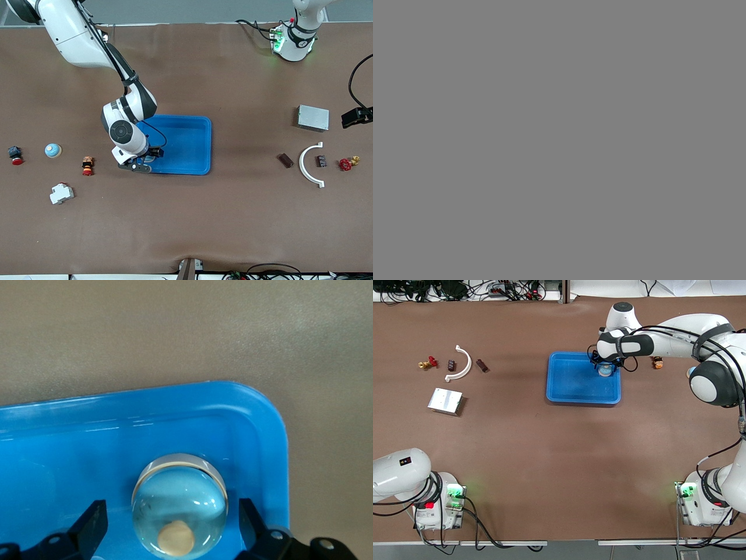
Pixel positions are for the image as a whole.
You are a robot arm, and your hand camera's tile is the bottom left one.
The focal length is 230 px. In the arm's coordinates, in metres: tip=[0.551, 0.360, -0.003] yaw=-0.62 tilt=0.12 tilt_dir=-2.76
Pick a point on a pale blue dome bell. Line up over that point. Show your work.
Pale blue dome bell: at (179, 505)
Going straight down, the gripper lands at: (173, 502)
Error right in the picture ~ 0.009 m
Error up in the picture ~ 0.022 m
Picture right, in the arm's axes = (cos(yaw), sin(yaw)) = (cos(-0.62), sin(-0.62)) = (0.814, -0.581)
Picture up, in the arm's axes = (-sin(yaw), cos(yaw)) = (0.581, 0.814)
Move = error right * picture right + error up * picture up = 0.009 * (0.814, -0.581) + 0.022 * (0.581, 0.814) = (0.020, 0.013) m
Goal = tip + move = (0.551, 0.360) + (0.020, 0.013) = (0.571, 0.373) m
Length of the move = sqrt(0.020**2 + 0.013**2) = 0.024 m
Already lined up (within 0.02 m)? 0.024 >= 0.02, so no
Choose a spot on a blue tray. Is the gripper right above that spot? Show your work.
Blue tray: at (262, 414)
Going straight down, the gripper lands at: (173, 502)
Error right in the picture ~ 0.051 m
Error up in the picture ~ 0.072 m
Picture right, in the arm's axes = (cos(yaw), sin(yaw)) = (cos(-0.62), sin(-0.62)) = (0.814, -0.581)
Picture up, in the arm's axes = (-sin(yaw), cos(yaw)) = (0.581, 0.814)
Move = error right * picture right + error up * picture up = 0.051 * (0.814, -0.581) + 0.072 * (0.581, 0.814) = (0.083, 0.029) m
Goal = tip + move = (0.551, 0.360) + (0.083, 0.029) = (0.634, 0.389) m
Length of the move = sqrt(0.083**2 + 0.029**2) = 0.088 m
Lined up (within 0.02 m)? 0.088 >= 0.02, so no
